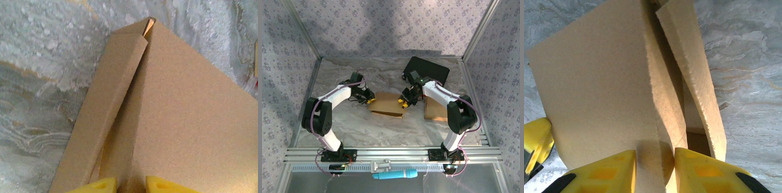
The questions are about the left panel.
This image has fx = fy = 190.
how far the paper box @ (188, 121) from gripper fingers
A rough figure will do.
I estimate 5cm.
